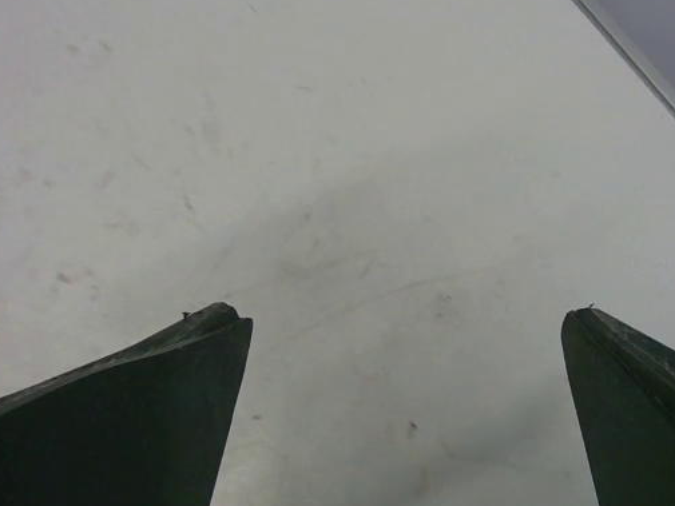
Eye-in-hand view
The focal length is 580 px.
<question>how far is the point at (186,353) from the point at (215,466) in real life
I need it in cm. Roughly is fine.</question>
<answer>about 3 cm</answer>
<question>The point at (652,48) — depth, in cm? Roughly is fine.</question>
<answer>about 36 cm</answer>
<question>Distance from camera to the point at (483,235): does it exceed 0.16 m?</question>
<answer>yep</answer>
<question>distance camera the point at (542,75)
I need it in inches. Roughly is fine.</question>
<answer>about 13 in</answer>
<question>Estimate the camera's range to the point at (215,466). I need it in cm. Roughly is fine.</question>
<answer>about 13 cm</answer>
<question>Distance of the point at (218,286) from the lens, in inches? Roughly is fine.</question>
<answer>about 10 in</answer>
